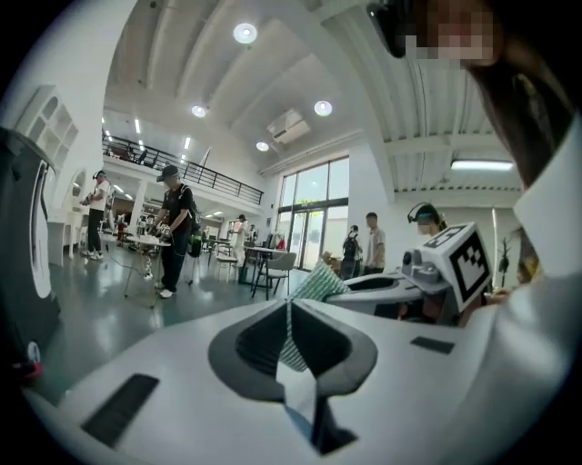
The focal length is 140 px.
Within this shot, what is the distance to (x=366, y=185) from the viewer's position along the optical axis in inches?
134.21

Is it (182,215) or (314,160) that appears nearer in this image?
(182,215)

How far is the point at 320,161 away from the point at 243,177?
131.46 inches

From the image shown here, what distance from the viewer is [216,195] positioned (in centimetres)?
476.7

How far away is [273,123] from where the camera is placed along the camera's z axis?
378.5 centimetres

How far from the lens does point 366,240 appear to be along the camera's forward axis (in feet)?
10.74

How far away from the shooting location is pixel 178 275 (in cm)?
138.7

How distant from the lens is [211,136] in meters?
4.30

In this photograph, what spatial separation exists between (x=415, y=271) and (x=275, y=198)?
19.427 feet

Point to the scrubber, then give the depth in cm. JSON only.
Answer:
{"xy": [320, 282], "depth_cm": 14.9}

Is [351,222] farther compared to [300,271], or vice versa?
[300,271]

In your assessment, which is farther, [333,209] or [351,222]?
[333,209]

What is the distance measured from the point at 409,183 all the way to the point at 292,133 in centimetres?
386.0

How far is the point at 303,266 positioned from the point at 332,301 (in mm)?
4765

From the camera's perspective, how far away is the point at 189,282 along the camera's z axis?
1.76m

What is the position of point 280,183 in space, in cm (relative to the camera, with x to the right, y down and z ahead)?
(-36.8, -219.2, 582.4)

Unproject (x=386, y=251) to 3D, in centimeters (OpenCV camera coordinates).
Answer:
(236.4, 42.4, 289.6)

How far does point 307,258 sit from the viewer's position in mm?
4689
